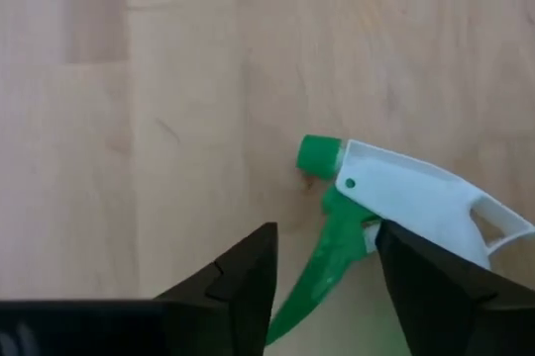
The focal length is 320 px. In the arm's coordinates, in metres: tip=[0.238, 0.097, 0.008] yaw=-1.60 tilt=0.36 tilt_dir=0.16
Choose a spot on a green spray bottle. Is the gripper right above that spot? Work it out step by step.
Green spray bottle: pixel (405, 214)
Going straight down, the gripper lands at: (327, 233)
Error right in the picture: about 0.025 m
Error up in the picture: about 0.008 m
Picture right, in the arm's axes = (cos(yaw), sin(yaw)) = (cos(-1.60), sin(-1.60)) = (-0.029, -1.000)
Picture up, in the arm's axes = (-sin(yaw), cos(yaw)) = (1.000, -0.029)
Move = error right * picture right + error up * picture up = 0.025 * (-0.029, -1.000) + 0.008 * (1.000, -0.029) = (0.007, -0.025) m
New position = tip + move = (0.238, 0.097) + (0.007, -0.025) = (0.245, 0.072) m
Length of the move = sqrt(0.007^2 + (-0.025)^2) = 0.026 m
Lined up (within 0.02 m)? 0.026 >= 0.02, so no
